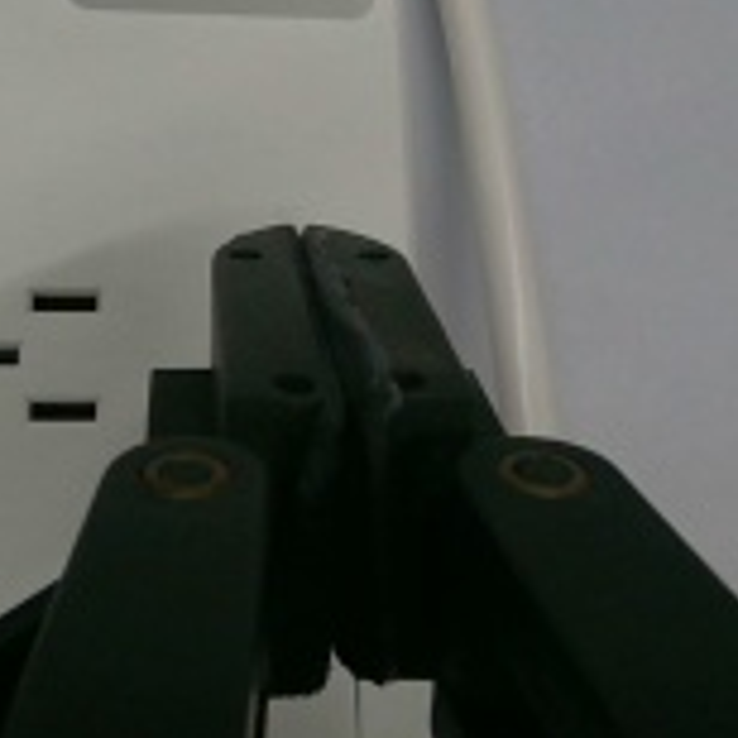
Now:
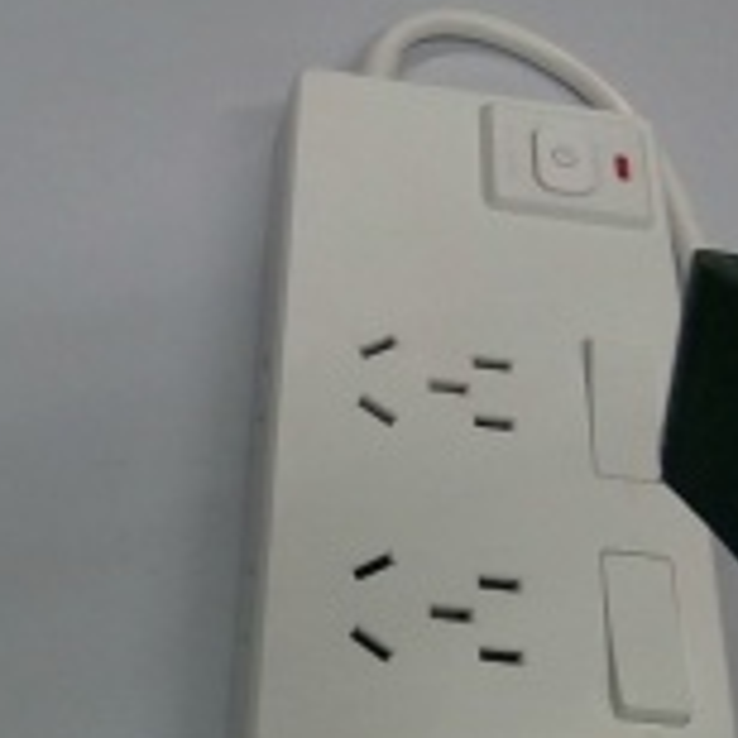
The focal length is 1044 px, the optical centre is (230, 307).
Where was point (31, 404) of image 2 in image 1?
out of view
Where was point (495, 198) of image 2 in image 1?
out of view
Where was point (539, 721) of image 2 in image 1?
out of view
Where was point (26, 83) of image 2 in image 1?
out of view
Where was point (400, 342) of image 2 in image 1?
out of view
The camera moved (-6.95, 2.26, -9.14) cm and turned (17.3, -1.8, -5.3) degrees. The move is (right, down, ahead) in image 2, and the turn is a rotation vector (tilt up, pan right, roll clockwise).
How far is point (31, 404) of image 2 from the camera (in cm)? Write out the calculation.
In image 1: out of view, so can't triangulate
Estimated depth ≈ 22.1 cm
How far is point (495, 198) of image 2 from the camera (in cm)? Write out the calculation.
In image 1: out of view, so can't triangulate
Estimated depth ≈ 22.6 cm
